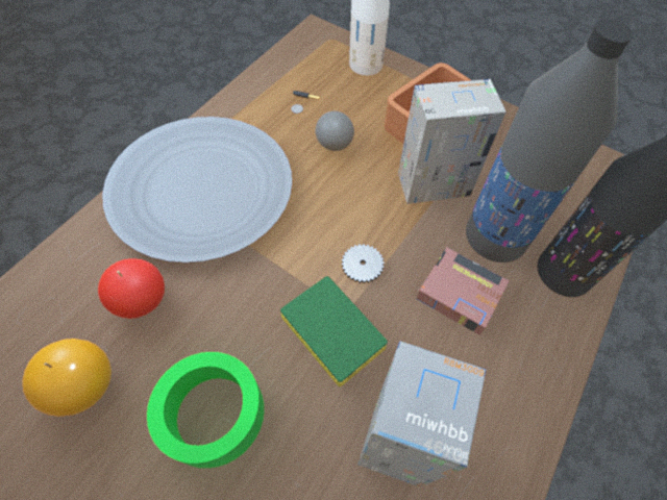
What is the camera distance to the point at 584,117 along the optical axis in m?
0.398

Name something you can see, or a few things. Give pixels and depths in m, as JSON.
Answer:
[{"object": "gear", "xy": [366, 270], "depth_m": 0.594}, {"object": "bottle", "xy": [548, 145], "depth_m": 0.426}, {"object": "sponge", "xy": [334, 330], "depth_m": 0.535}, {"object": "ball", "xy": [335, 130], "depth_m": 0.658}]

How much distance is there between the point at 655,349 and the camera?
133.8 cm

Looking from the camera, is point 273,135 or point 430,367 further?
point 273,135

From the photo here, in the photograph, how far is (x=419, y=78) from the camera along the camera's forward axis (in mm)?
708

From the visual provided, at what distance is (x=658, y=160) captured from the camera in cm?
40.0

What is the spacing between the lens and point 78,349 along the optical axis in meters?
0.487

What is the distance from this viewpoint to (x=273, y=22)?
6.868ft

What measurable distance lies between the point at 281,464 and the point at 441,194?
0.395m

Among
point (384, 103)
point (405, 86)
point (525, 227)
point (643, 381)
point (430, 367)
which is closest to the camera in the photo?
point (430, 367)

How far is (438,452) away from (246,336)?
302 millimetres

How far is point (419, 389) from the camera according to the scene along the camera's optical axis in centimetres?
33.3

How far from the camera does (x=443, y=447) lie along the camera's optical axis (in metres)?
0.314

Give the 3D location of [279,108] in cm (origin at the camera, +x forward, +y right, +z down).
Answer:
(74.7, -8.4, -22.2)

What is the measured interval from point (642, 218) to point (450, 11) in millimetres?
2060

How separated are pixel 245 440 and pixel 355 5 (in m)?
0.610

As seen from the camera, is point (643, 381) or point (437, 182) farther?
point (643, 381)

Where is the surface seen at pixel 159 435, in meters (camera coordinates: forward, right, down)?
(0.459, -0.164, 0.176)
